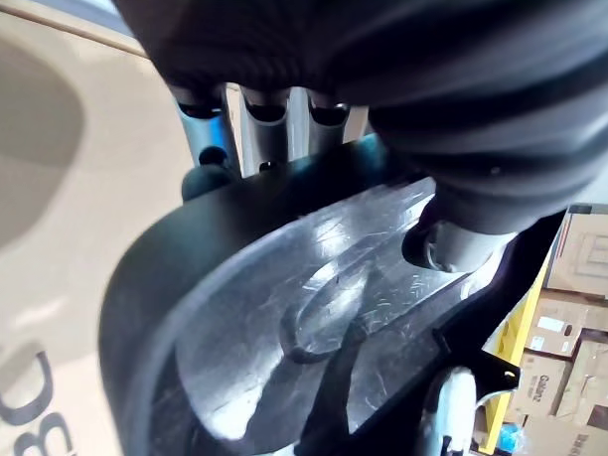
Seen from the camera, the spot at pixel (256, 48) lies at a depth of 0.069 m.
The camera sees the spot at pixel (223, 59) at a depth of 0.077 m.
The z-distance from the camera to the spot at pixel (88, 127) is 0.263 m.
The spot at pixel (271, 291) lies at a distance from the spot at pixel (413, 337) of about 0.096 m.
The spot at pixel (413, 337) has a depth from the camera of 0.187 m.
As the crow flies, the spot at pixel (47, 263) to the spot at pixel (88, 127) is 0.114 m.
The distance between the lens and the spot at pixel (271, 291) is 0.158 m.
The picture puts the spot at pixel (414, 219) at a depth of 0.134 m.
